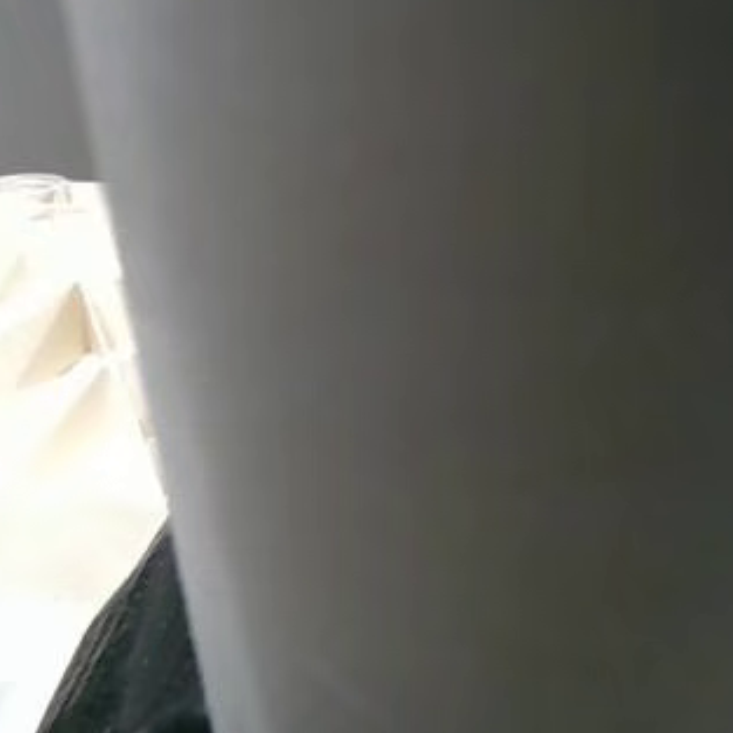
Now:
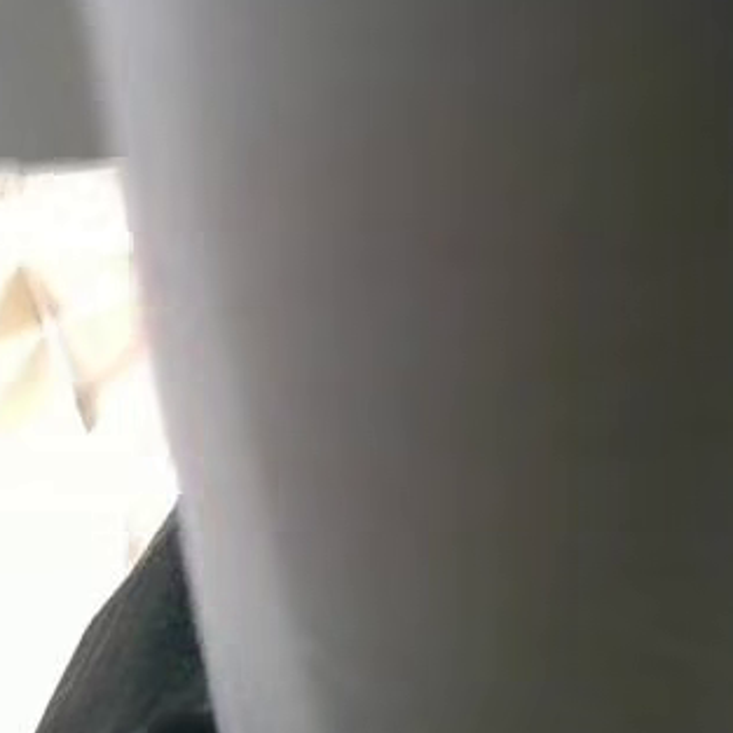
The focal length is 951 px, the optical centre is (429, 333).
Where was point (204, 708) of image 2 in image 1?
on the gripper
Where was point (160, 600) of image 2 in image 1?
on the gripper
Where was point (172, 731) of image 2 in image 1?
on the gripper
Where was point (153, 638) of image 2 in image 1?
on the gripper
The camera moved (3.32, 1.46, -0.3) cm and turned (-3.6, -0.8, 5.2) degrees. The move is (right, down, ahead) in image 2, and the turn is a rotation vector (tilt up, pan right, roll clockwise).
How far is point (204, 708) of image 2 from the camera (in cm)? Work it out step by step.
In image 1: it moves with the camera, so can't triangulate
Depth ~ 5.6 cm
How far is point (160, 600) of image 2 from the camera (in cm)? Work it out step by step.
In image 1: it moves with the camera, so can't triangulate
Depth ~ 6.3 cm
